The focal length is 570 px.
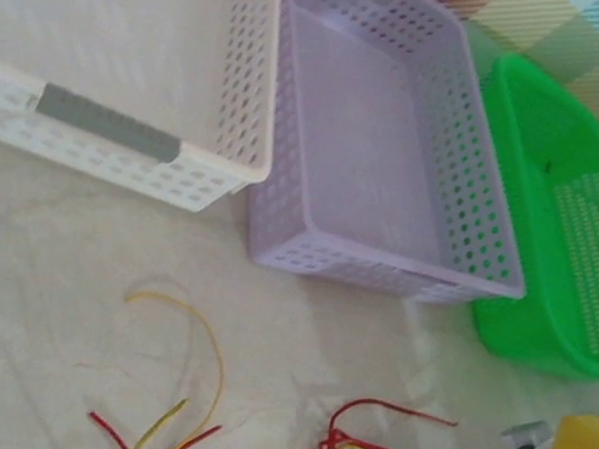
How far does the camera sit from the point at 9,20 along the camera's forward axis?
0.376 metres

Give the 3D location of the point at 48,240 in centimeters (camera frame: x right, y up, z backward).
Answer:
(-15.6, -1.0, -34.0)

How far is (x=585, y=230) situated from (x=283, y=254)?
50.6 centimetres

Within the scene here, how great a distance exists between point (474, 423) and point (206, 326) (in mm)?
291

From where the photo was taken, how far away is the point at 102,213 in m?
0.370

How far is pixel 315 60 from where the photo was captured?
0.583 metres

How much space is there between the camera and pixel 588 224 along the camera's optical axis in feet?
2.456

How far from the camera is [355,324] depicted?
0.479m

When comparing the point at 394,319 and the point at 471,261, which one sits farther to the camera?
the point at 471,261

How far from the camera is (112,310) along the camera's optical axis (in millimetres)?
349

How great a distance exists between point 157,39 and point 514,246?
364mm

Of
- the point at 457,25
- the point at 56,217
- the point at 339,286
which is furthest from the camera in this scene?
the point at 457,25

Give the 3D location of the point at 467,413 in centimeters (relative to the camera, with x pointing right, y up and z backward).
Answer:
(15.5, -17.5, -52.7)

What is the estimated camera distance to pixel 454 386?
53.0 centimetres

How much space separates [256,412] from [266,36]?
0.906ft

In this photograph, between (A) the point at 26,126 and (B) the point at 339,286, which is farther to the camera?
(B) the point at 339,286

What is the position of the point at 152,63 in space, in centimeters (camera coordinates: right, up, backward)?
(-11.7, 12.8, -44.3)

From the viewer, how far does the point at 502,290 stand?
490mm

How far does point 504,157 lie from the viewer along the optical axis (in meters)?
0.584

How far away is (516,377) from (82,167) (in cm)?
48.0

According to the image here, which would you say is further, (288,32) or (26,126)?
(288,32)

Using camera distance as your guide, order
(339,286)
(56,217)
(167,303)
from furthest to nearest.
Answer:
1. (339,286)
2. (167,303)
3. (56,217)

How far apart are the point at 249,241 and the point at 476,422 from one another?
0.920 ft
